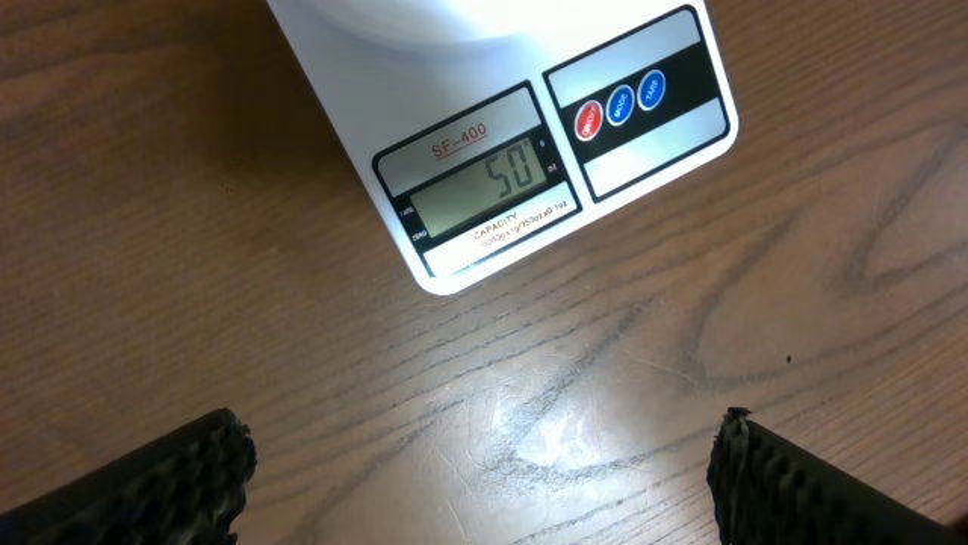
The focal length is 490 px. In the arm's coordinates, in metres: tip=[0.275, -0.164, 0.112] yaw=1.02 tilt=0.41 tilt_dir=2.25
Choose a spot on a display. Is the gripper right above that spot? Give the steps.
Display: at (505, 174)
Spot straight below the gripper: (445, 330)
Gap right in the image ≈ 0.021 m
Gap up in the image ≈ 0.065 m
Image right, in the arm's axes = (cos(yaw), sin(yaw)) = (cos(1.02), sin(1.02)) = (0.523, 0.852)
Image up, in the arm's axes = (-sin(yaw), cos(yaw)) = (-0.852, 0.523)
Move = gap right × image right + gap up × image up = 0.021 × (0.523, 0.852) + 0.065 × (-0.852, 0.523) = (-0.044, 0.052) m
Goal = tip + move = (0.275, -0.164) + (-0.044, 0.052) = (0.231, -0.112) m
Length of the move = √((-0.044)² + 0.052²) = 0.068 m
Lined up (within 0.02 m)? 0.068 ≥ 0.02, so no
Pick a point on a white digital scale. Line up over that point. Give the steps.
White digital scale: at (522, 111)
Spot straight below the gripper: (445, 330)
Gap right in the image ≈ 0.026 m
Gap up in the image ≈ 0.089 m
Image right, in the arm's axes = (cos(yaw), sin(yaw)) = (cos(1.02), sin(1.02)) = (0.523, 0.852)
Image up, in the arm's axes = (-sin(yaw), cos(yaw)) = (-0.852, 0.523)
Move = gap right × image right + gap up × image up = 0.026 × (0.523, 0.852) + 0.089 × (-0.852, 0.523) = (-0.062, 0.069) m
Goal = tip + move = (0.275, -0.164) + (-0.062, 0.069) = (0.213, -0.095) m
Length of the move = √((-0.062)² + 0.069²) = 0.093 m
Lined up before the move (within 0.02 m)? 0.093 ≥ 0.02, so no
